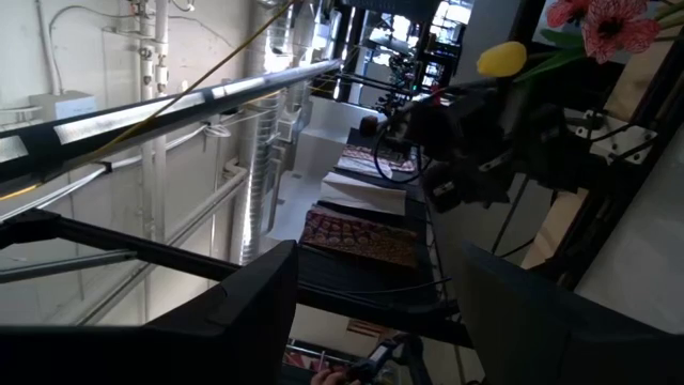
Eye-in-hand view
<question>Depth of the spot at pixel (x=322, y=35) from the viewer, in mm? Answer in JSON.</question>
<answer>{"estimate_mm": 5505}</answer>
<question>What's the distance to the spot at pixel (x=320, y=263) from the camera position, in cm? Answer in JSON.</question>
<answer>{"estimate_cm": 367.2}</answer>
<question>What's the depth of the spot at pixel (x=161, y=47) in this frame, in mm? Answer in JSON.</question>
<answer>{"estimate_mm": 2473}</answer>
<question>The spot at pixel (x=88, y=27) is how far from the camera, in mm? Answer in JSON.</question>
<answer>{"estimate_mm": 2246}</answer>
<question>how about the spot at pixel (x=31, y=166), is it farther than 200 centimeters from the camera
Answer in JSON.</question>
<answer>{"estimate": false}</answer>
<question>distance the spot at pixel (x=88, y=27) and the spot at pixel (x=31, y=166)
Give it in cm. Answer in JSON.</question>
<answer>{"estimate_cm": 158.9}</answer>
